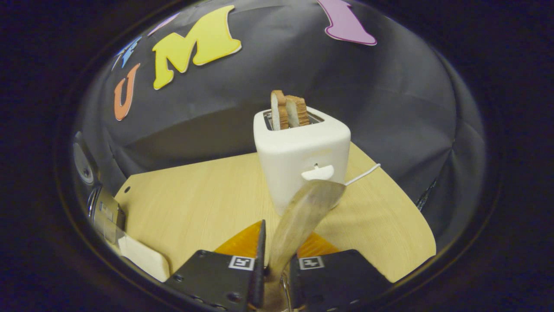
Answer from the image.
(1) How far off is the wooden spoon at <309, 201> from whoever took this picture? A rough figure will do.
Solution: Around 76 millimetres
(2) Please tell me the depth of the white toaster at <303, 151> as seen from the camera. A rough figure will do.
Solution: Around 157 millimetres
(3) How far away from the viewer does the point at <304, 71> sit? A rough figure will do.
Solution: Around 267 millimetres
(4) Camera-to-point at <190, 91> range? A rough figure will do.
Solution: Around 313 millimetres
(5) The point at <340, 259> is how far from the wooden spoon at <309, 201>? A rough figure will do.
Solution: Around 48 millimetres
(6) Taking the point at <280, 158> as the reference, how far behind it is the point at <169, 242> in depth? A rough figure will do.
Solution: Around 41 millimetres
